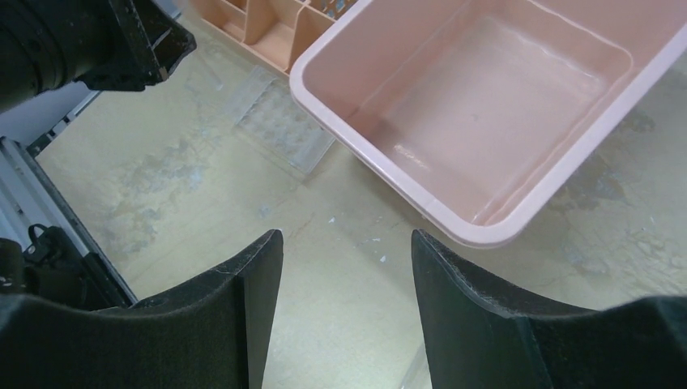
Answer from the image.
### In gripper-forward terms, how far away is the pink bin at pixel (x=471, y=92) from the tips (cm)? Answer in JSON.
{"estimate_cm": 26.6}

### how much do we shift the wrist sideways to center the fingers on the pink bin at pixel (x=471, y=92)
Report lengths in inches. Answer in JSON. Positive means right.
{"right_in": 5.5}

